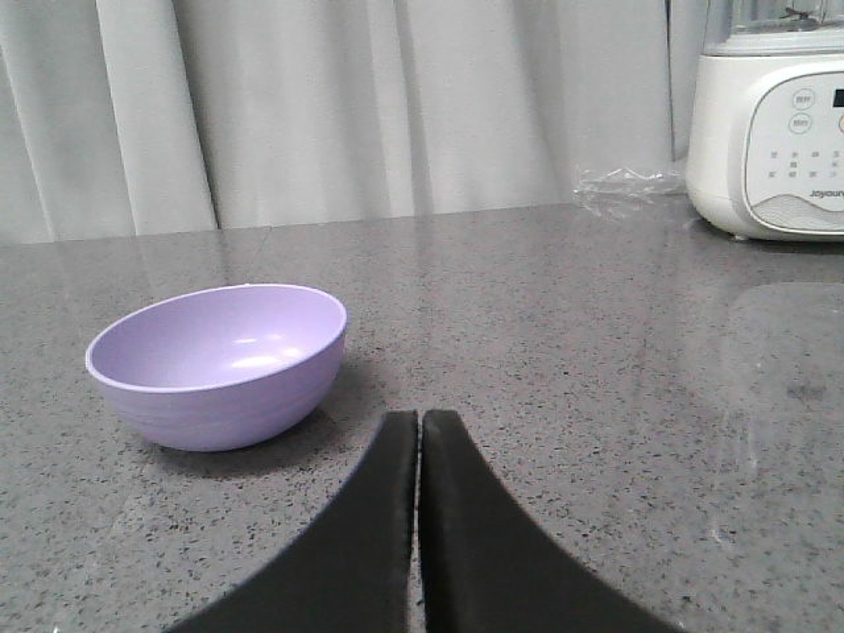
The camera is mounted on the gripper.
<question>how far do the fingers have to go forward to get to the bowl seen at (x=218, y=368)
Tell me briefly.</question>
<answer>Close to 254 mm.</answer>
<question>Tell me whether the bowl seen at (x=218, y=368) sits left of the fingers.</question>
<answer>Yes.</answer>
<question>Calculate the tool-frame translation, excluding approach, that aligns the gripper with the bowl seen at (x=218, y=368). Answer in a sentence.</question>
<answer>It's 119 mm left and 112 mm down in the gripper's frame.</answer>
